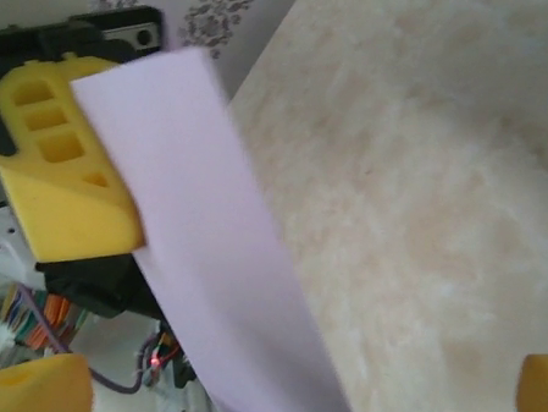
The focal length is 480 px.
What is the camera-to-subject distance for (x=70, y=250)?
132 mm

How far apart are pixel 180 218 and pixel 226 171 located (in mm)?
33

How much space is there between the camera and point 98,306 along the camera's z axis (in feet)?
1.500

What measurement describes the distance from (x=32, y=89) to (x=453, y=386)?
0.220 m

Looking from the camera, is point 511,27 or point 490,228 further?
point 511,27

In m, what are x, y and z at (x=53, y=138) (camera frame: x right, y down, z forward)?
(-0.059, -0.018, 0.132)

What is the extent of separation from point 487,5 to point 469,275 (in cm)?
19.5

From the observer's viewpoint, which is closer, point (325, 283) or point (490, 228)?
point (490, 228)

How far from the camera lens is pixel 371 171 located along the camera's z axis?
0.357 metres

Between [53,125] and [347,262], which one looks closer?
[53,125]

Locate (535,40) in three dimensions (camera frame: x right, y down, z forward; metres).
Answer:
(0.155, -0.098, 0.273)

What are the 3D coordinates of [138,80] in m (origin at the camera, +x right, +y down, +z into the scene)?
(-0.022, -0.021, 0.081)

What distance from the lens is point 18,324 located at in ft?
2.846

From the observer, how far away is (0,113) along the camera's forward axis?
13.5 cm

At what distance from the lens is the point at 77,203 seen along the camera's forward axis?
124 millimetres

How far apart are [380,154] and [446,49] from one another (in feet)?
0.294

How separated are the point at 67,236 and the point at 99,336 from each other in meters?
0.699

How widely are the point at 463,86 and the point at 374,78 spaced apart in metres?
0.107

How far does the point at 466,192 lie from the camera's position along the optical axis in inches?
10.75

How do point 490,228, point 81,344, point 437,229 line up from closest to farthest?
point 490,228
point 437,229
point 81,344

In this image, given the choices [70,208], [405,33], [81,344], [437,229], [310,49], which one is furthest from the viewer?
[81,344]

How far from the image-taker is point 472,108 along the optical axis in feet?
0.969

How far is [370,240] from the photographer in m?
0.328
